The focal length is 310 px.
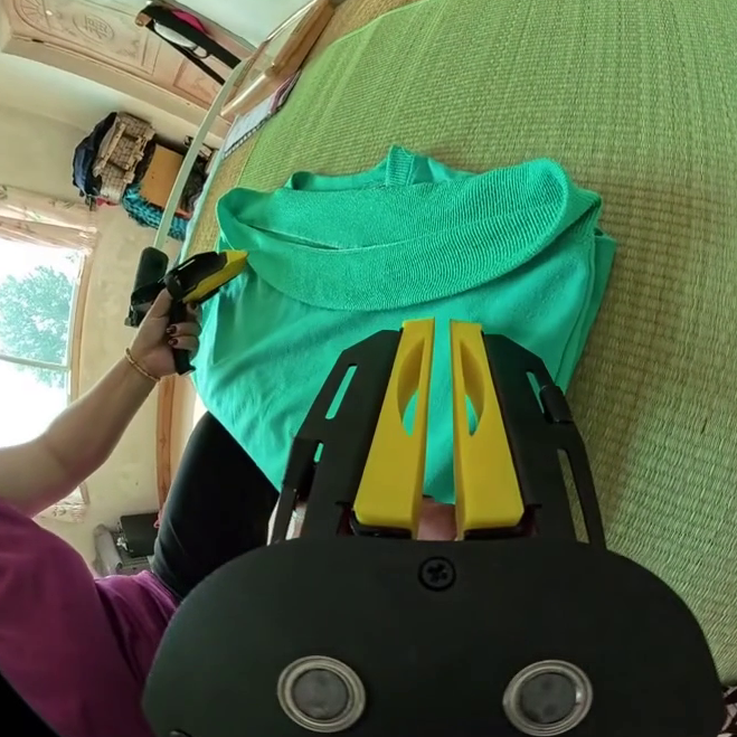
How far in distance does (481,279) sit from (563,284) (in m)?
0.057

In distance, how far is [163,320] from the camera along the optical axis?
352mm

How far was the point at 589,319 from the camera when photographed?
15.8cm

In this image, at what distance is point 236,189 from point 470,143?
451mm

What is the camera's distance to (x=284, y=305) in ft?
1.255

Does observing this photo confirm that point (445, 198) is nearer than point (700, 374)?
No

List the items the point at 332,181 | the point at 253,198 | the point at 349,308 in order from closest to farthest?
1. the point at 349,308
2. the point at 332,181
3. the point at 253,198

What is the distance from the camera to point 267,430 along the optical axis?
1.149 ft

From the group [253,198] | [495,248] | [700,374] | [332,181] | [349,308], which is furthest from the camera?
[253,198]

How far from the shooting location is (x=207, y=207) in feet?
2.704

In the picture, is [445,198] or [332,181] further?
[332,181]

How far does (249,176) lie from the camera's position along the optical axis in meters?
0.614

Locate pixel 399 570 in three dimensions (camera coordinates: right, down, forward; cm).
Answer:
(0.4, 3.6, 5.0)

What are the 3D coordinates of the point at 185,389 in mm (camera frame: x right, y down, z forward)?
(-1733, 230, 2752)

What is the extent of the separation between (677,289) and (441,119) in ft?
0.935

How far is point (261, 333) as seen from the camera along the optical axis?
1.316ft

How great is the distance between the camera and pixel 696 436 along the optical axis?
11.4cm

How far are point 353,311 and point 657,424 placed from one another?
0.263 meters

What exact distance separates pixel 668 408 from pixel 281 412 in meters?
0.340

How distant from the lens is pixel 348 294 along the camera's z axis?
0.304 meters

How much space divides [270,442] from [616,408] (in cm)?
33.3

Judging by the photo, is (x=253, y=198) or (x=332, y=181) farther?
(x=253, y=198)

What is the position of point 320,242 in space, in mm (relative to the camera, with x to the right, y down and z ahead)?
(-63, -151, 363)
